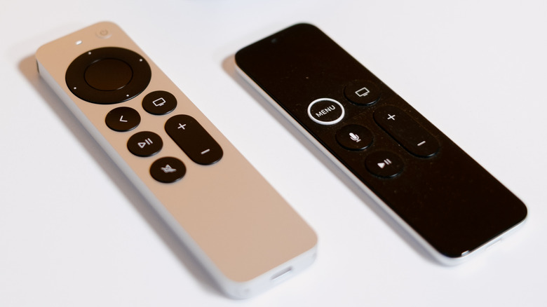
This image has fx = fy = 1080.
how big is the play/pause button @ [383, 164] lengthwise The span of the play/pause button @ [383, 164] along its longest direction is 0.013 m.
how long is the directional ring Based on the photo, the length of the directional ring is estimated at 0.031 m.
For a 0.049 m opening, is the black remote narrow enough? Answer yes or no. Yes
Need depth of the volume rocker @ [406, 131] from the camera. From the lens, the volume rocker @ [406, 131] is about 0.376 m away.
